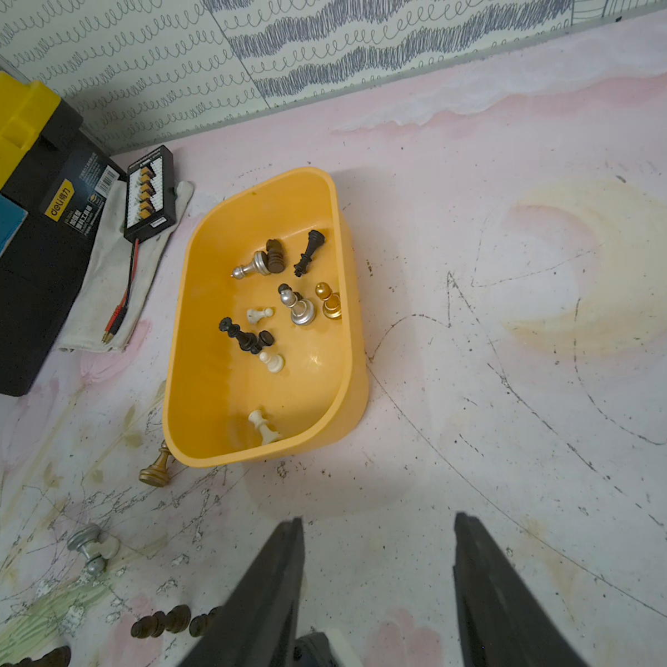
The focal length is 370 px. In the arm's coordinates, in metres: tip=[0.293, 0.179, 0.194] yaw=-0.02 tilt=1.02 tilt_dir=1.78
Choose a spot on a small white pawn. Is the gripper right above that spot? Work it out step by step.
Small white pawn: at (257, 420)
Spot straight below the gripper: (468, 548)
Offset right in the picture ≈ -0.167 m
Offset up in the picture ≈ 0.090 m
Picture right, in the arm's axes = (cos(yaw), sin(yaw)) = (cos(-0.02), sin(-0.02)) = (1.000, -0.020)
Picture up, in the arm's axes = (-sin(yaw), cos(yaw)) = (0.020, 1.000)
Move = offset right * picture right + offset up * picture up = -0.167 * (1.000, -0.020) + 0.090 * (0.020, 1.000) = (-0.165, 0.093) m
Target = tip + move = (0.293, 0.179) + (-0.165, 0.093) = (0.128, 0.272) m
Distance to move = sqrt((-0.165)^2 + 0.093^2) = 0.189 m
Lined up (within 0.02 m)? 0.189 >= 0.02, so no
